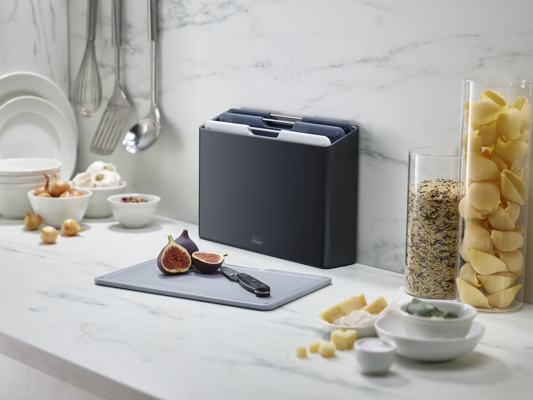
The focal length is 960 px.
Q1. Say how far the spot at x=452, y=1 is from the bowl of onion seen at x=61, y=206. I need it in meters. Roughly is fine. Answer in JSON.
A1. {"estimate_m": 0.8}

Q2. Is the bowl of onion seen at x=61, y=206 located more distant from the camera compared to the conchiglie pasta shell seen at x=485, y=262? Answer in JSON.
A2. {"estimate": true}

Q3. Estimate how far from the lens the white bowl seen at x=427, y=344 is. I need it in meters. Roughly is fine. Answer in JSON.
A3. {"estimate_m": 1.2}

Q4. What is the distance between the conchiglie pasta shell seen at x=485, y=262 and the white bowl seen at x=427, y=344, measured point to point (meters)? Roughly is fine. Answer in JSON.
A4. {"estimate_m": 0.2}

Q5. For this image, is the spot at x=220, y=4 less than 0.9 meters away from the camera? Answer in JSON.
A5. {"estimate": false}

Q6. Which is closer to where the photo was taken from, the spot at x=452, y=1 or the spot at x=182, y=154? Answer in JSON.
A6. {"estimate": "spot at x=452, y=1"}

